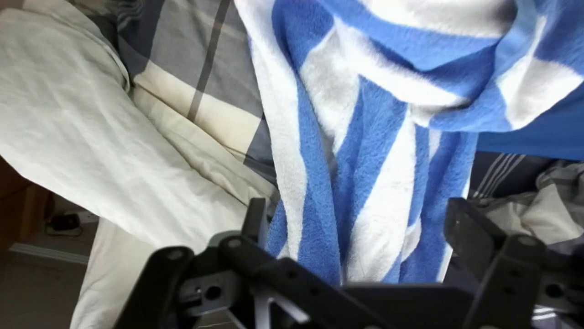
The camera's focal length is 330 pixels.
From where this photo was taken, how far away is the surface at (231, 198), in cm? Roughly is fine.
41 cm.

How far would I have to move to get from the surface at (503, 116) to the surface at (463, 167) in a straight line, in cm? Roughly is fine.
11 cm.

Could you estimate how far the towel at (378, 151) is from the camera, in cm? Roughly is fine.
36 cm.

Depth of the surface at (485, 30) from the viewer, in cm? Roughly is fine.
26 cm.

